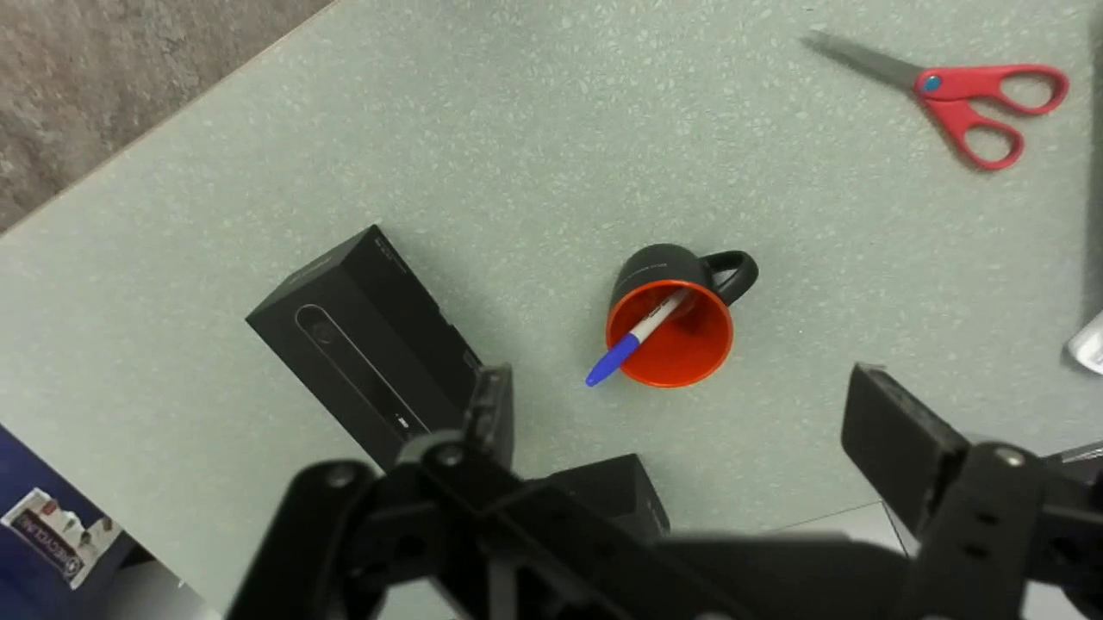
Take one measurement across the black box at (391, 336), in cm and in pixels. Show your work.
Physical span ~ 12.5 cm
Opposite edges: (315, 396), (436, 303)
Span in pixels = sqrt((436 - 315)**2 + (396 - 303)**2) = 153 px
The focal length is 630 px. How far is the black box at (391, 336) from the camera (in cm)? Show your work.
Depth = focal length * physical span / span in pixels = 630 * 12.5 / 153 = 51.5 cm
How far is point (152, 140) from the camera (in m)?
0.51
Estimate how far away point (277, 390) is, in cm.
63.0
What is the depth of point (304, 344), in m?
0.50
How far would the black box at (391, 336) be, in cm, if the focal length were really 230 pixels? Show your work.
Depth = focal length * physical span / span in pixels = 230 * 12.5 / 153 = 18.8 cm
